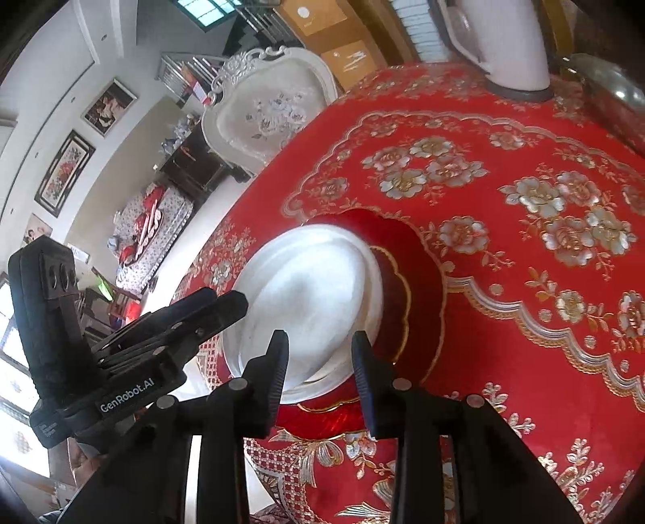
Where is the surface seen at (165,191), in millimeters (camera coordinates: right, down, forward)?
(-2112, -1128, 2804)

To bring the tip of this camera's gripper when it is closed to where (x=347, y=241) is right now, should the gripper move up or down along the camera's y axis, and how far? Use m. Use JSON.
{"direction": "up", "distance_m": 0.060}

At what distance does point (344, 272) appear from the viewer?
0.553 feet

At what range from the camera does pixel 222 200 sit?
2.626m

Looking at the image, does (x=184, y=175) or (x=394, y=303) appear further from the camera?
(x=184, y=175)

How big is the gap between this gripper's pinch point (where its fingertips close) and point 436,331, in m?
0.072

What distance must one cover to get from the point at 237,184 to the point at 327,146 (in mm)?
2514

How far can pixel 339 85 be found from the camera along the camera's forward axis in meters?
1.017

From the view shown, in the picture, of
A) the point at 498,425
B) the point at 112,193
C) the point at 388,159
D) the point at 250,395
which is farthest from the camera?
the point at 112,193

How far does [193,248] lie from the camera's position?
2.463m

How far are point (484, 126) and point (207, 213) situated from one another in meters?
2.952

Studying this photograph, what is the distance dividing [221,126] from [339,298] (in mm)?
802

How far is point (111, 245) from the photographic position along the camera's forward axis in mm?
2758

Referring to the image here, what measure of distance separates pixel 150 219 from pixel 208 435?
11.762 feet

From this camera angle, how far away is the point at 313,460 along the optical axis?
0.574ft

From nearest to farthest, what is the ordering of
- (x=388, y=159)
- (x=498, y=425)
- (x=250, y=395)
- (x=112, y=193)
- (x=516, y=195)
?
(x=498, y=425) → (x=250, y=395) → (x=516, y=195) → (x=388, y=159) → (x=112, y=193)

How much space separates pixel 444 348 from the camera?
0.170m

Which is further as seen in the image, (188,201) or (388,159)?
(188,201)

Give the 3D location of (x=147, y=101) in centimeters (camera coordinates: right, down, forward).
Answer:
(-261.6, -260.4, 238.7)

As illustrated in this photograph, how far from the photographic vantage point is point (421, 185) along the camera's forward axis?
255 millimetres

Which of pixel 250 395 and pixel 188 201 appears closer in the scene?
pixel 250 395

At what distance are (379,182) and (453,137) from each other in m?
0.128

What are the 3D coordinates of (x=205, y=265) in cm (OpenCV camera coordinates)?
(-21.9, -1.5, 44.0)

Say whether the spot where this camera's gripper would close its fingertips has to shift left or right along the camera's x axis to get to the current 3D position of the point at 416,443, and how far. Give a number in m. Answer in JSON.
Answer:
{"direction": "right", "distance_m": 0.025}

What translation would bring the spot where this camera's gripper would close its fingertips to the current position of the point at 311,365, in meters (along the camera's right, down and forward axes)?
(-0.006, 0.020, 0.017)

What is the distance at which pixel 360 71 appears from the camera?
2.821ft

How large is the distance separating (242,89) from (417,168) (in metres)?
0.705
